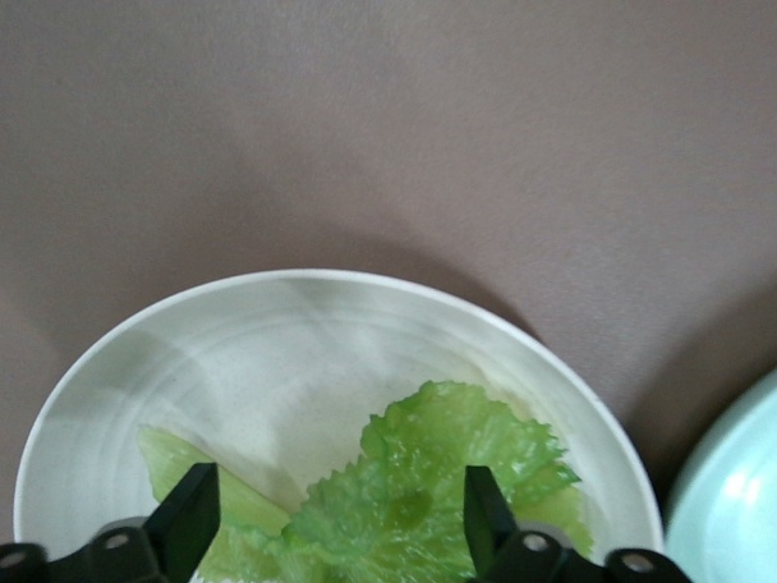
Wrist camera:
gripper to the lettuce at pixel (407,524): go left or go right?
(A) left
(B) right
B
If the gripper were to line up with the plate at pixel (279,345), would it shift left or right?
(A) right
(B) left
B
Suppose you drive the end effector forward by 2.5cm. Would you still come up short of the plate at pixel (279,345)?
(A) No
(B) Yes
A
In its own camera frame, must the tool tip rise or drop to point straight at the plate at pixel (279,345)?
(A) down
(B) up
B
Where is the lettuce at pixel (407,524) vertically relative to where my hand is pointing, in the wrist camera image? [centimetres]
down by 1.1cm
